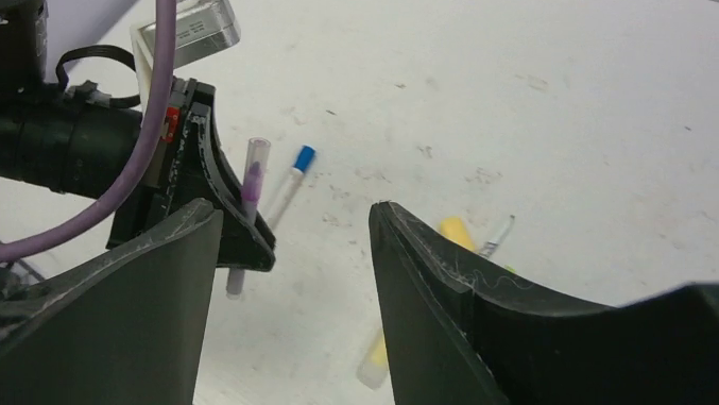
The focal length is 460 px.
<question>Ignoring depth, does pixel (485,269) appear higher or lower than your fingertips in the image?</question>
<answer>lower</answer>
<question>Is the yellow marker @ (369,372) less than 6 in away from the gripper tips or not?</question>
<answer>no</answer>
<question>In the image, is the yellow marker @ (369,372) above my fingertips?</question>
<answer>no</answer>
